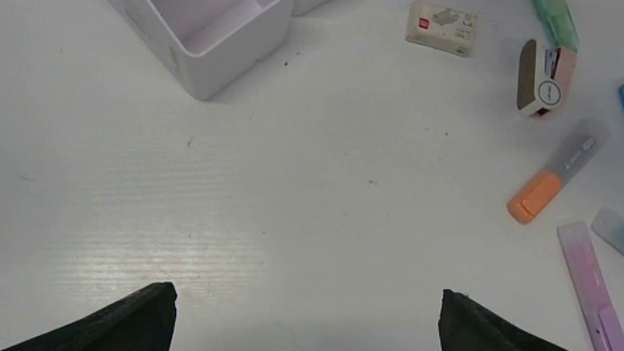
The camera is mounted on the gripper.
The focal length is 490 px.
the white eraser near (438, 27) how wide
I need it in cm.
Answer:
about 3.3 centimetres
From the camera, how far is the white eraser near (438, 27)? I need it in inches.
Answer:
about 15.5 inches
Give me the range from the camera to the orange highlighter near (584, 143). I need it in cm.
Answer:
about 40.8 centimetres
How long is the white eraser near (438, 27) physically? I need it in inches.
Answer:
about 2.2 inches
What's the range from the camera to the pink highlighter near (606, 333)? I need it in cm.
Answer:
about 39.3 centimetres
